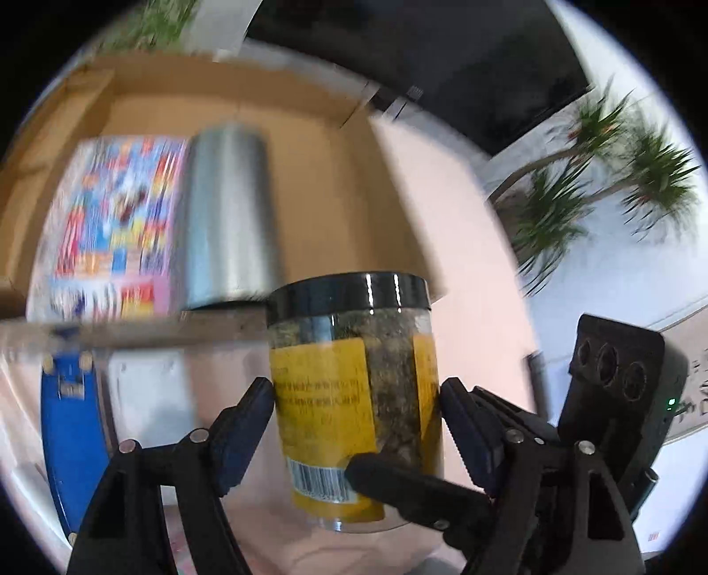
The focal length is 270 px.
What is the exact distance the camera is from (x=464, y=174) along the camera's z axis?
0.708 metres

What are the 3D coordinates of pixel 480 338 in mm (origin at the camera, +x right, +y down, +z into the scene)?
(219, 59, 440)

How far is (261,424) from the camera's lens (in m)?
0.095

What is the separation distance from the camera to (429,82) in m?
0.643

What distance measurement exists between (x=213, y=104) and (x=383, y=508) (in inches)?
18.10

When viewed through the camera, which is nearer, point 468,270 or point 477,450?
point 477,450

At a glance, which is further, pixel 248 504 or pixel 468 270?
pixel 468 270

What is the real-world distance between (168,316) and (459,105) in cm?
106.4

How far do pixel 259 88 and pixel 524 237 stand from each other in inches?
46.96

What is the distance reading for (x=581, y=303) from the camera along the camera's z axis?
118.6 cm

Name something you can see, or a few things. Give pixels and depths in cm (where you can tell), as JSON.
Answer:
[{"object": "colourful flat box", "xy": [115, 221]}, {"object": "dark screen", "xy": [465, 58]}, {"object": "potted plant", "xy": [598, 186]}, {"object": "open cardboard box", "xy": [248, 115], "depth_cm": 29.7}, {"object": "silver tin", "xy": [228, 217], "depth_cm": 16.4}, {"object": "clear jar", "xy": [354, 389]}]

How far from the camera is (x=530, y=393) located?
0.506 m

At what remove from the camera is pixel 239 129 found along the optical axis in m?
0.182

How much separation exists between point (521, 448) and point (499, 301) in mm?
543

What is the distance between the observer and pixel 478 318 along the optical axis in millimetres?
456

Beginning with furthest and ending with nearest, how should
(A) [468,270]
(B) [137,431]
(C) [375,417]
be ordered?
1. (A) [468,270]
2. (B) [137,431]
3. (C) [375,417]

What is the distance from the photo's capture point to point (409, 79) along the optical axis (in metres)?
0.634

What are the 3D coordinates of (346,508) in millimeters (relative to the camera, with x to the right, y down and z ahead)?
(-3, 77, 82)
